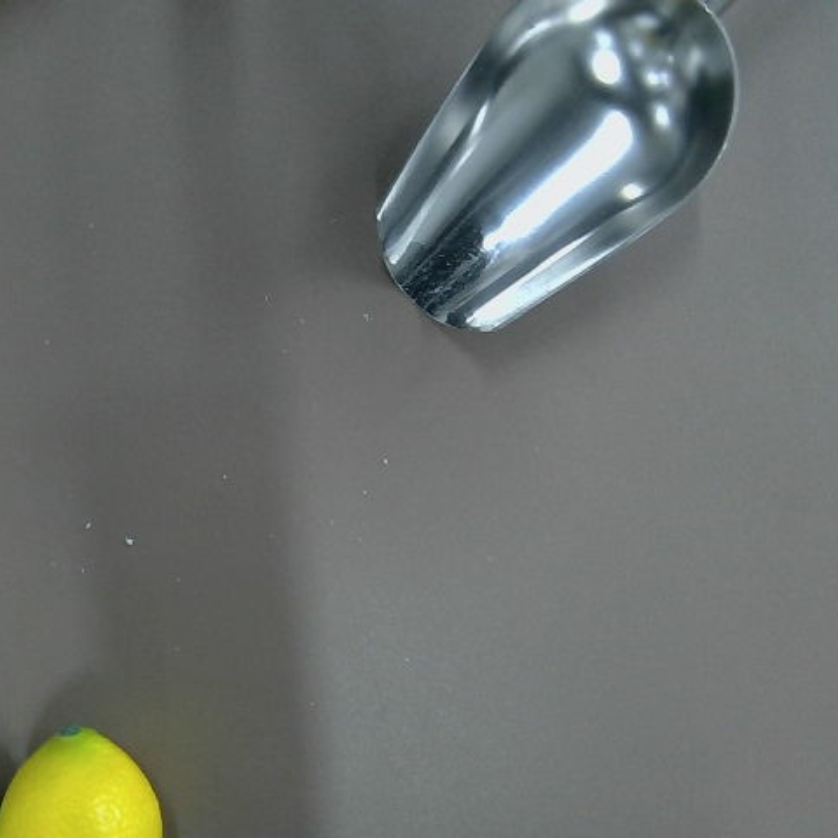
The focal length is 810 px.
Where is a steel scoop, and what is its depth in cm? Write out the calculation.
Position in the image: (566, 159)
Edge pixels: (465, 71), (662, 219)
Span in pixels = √((662 - 465)² + (219 - 71)²) = 246 px
Real span ≈ 9.5 cm
Depth = focal length · real span / span in pixels = 810 · 9.5 / 246 = 31.3 cm
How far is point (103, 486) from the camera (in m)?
0.358
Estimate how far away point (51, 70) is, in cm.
35.1
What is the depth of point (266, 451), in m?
0.353
